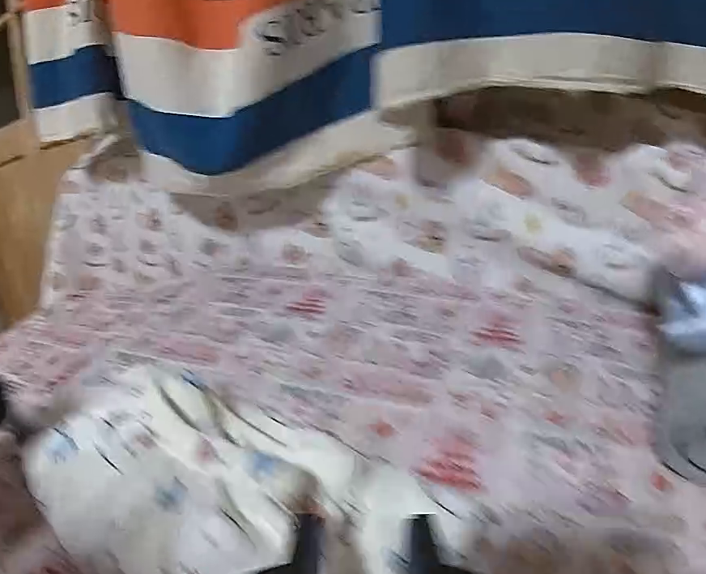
Which is closest to the camera between the point at (x=367, y=148) and the point at (x=613, y=554)?
[A] the point at (x=613, y=554)
[B] the point at (x=367, y=148)
-> A
Which is the closer of the two, the point at (x=389, y=424) or the point at (x=51, y=323)?
[A] the point at (x=51, y=323)
[B] the point at (x=389, y=424)
-> B
If you measured straight from the point at (x=694, y=461) to the point at (x=44, y=164) with a ruler, what would you get?
[A] 1235 millimeters
[B] 2346 millimeters
-> A
The point at (x=44, y=164) or the point at (x=694, y=461), which one's closer?
[A] the point at (x=44, y=164)
[B] the point at (x=694, y=461)
-> B
Give me the range from the camera to the point at (x=701, y=152).
[A] 765 millimeters
[B] 428 millimeters
-> B
Not the pixel distance, the real one: how far is the point at (x=701, y=152) from the point at (x=51, y=323)?
[A] 346 millimeters
[B] 1628 millimeters
[C] 3534 millimeters
[D] 750 millimeters
-> D
How far is the point at (x=389, y=424) away from the point at (x=613, y=554)?
[A] 155 millimeters
[B] 1609 millimeters
[C] 338 millimeters
[D] 737 millimeters
-> A
